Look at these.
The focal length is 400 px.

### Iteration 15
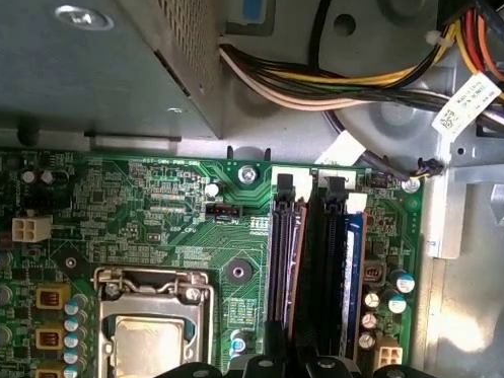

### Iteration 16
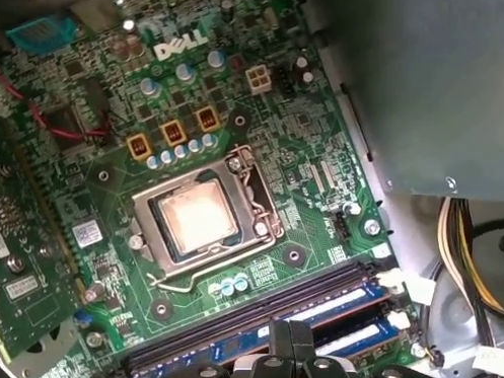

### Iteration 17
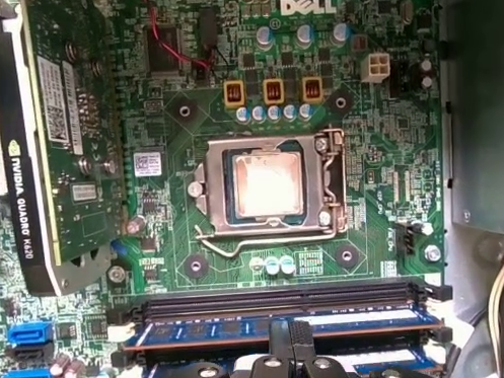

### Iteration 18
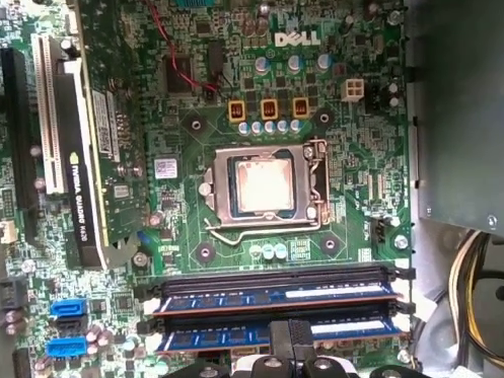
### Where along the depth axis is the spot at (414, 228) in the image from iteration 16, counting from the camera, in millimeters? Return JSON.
{"result_mm": 219}

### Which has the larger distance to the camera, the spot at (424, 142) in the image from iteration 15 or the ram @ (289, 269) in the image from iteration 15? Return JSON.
{"result": "spot at (424, 142) in the image from iteration 15"}

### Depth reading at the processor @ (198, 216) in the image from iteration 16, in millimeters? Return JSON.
{"result_mm": 202}

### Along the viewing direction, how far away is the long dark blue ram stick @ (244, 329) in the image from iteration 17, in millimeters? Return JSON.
{"result_mm": 179}

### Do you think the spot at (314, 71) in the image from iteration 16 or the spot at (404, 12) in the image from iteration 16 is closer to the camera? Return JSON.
{"result": "spot at (404, 12) in the image from iteration 16"}

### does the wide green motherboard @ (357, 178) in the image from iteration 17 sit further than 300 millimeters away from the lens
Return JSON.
{"result": false}

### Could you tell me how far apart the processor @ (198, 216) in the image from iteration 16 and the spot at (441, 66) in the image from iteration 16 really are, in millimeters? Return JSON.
{"result_mm": 126}

